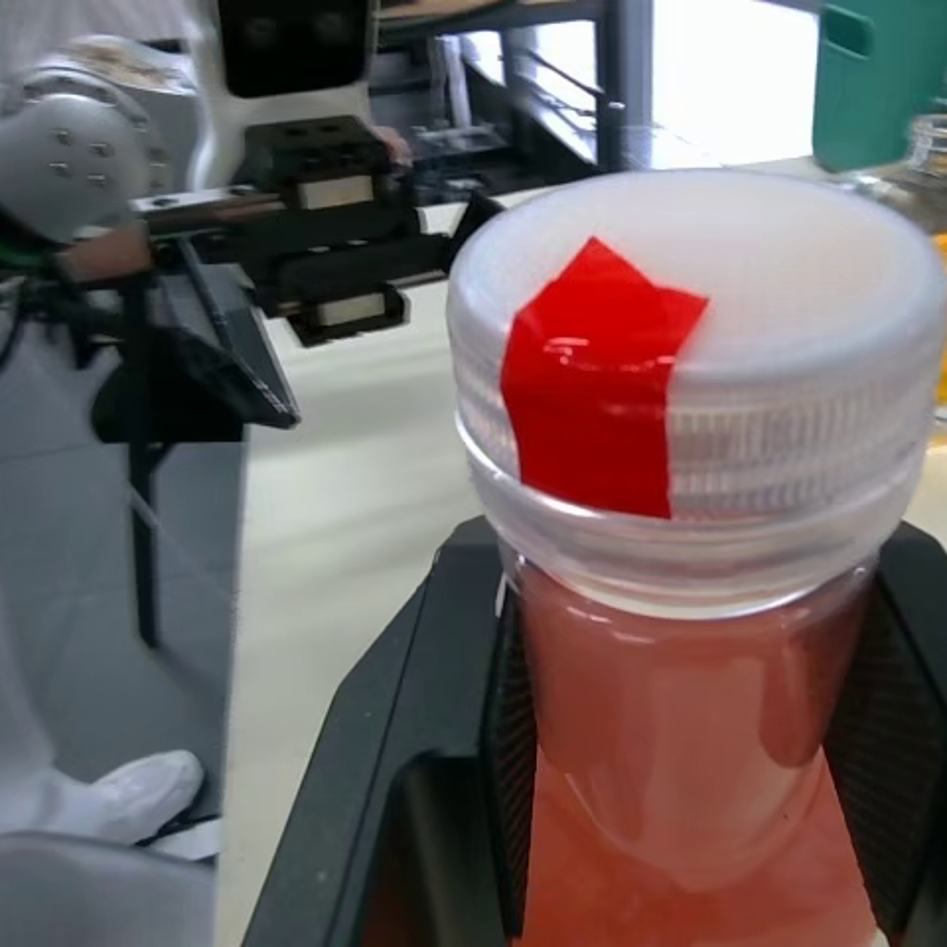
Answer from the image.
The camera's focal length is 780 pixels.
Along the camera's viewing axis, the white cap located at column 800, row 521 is 58 mm out.
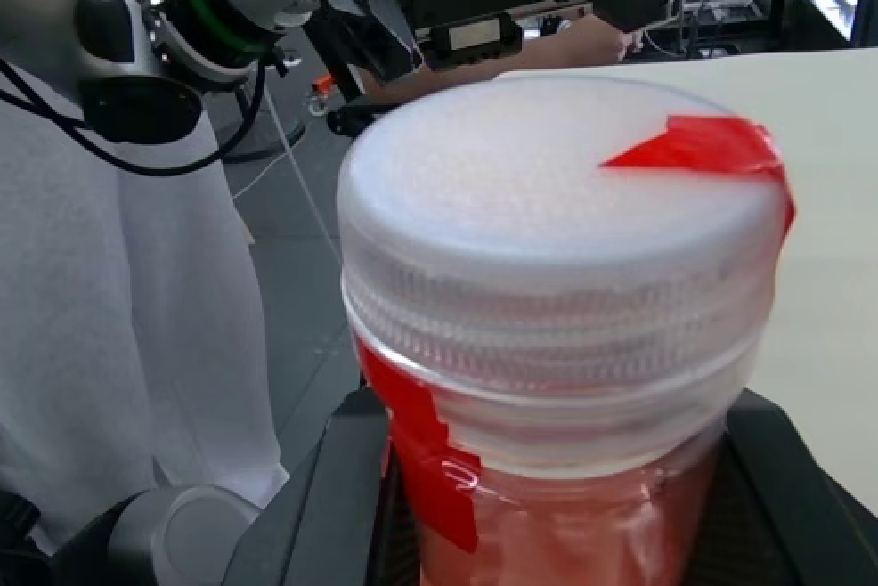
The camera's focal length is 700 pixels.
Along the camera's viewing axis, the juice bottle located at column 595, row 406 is 56 mm out.
